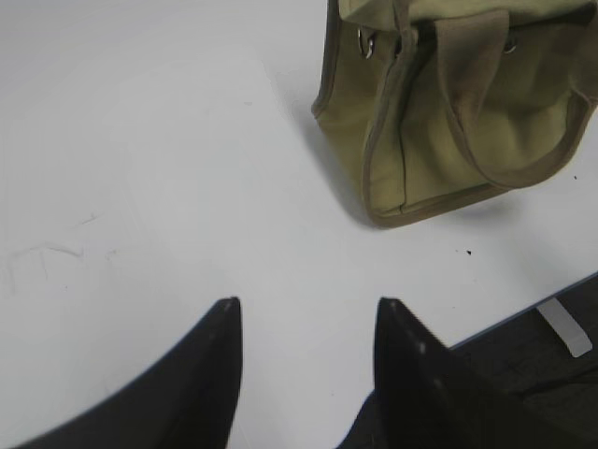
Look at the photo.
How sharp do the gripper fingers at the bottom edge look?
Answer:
Blurry and out of focus
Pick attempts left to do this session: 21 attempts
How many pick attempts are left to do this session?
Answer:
There are 21 attempts left to do.
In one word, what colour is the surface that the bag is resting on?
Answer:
White
I'm trying to figure out if the point at (522, 181) or the point at (159, 27) is closer to the camera. Which?
Answer:
point at (522, 181)
Can you estimate how far the yellow bag at pixel (448, 104) is from the point at (522, 181)? Give it in centimeters. No need to be exact. Just the number.
Answer:
9
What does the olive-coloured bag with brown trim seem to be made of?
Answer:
It seems to be made of fabric, such as canvas.
